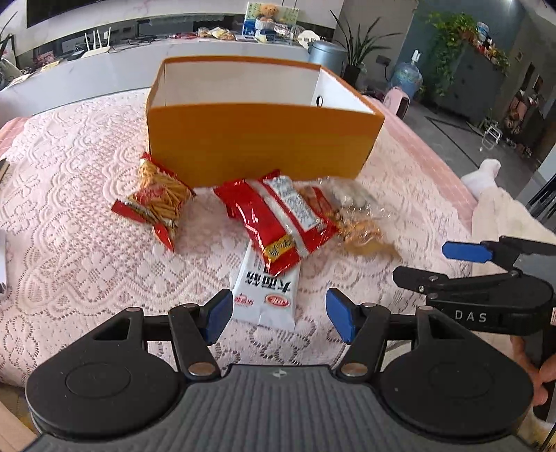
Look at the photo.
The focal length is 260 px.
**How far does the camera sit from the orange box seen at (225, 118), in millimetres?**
245 millimetres

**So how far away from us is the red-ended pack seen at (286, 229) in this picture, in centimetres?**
25.1 centimetres

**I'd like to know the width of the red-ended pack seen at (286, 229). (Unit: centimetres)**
6.7 centimetres

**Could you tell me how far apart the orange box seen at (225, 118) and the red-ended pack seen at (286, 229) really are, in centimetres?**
13.1 centimetres

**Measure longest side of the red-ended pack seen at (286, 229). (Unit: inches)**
4.0 inches

